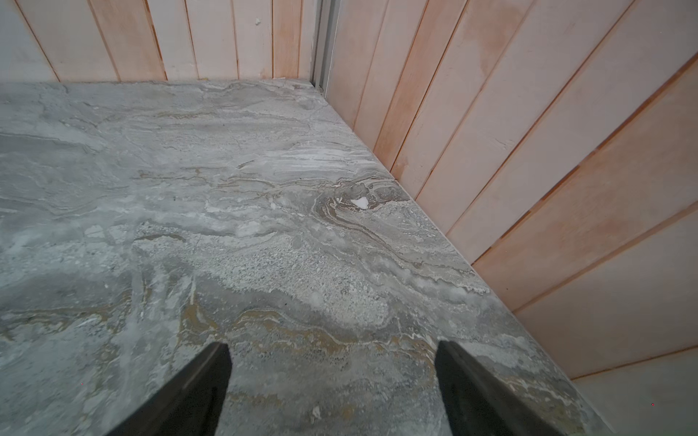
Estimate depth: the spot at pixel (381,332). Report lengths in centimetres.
About 20.1 cm.
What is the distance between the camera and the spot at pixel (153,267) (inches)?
Its depth is about 7.8 in.
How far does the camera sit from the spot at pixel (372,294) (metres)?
Looks like 0.222 m.
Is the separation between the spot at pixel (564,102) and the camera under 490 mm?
yes
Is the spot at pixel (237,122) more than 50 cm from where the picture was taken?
no
